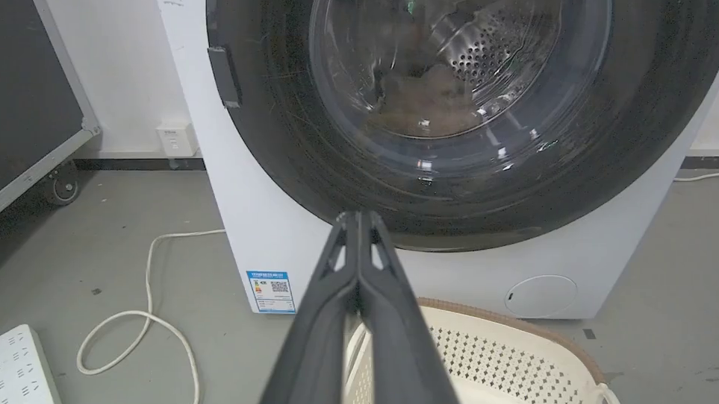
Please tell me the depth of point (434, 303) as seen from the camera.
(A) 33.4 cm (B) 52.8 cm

(B)

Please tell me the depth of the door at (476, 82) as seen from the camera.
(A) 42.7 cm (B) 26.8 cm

(A)

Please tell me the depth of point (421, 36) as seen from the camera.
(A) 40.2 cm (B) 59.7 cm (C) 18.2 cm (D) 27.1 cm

(A)

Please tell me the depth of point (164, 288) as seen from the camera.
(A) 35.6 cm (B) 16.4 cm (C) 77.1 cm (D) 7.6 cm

(C)

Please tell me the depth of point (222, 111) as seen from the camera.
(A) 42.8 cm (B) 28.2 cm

(A)

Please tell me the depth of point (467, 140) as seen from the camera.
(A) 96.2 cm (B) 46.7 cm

(B)

